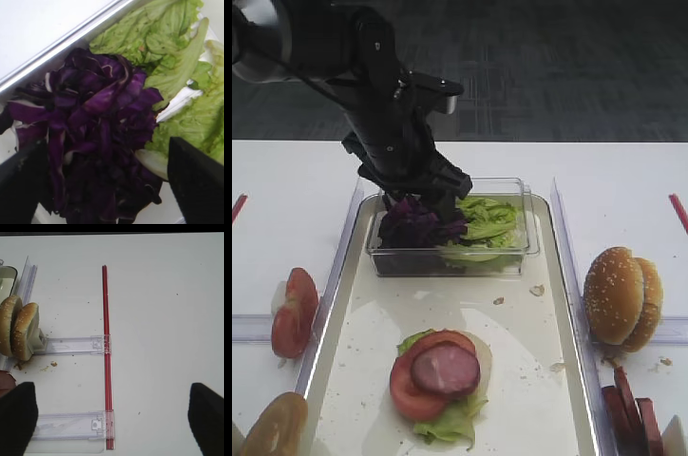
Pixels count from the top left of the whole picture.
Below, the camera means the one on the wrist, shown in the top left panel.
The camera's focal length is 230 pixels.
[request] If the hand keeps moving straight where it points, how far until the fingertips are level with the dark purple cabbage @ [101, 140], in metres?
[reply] 0.038 m.
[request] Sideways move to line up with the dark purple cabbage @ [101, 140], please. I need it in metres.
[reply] Left by 0.004 m.
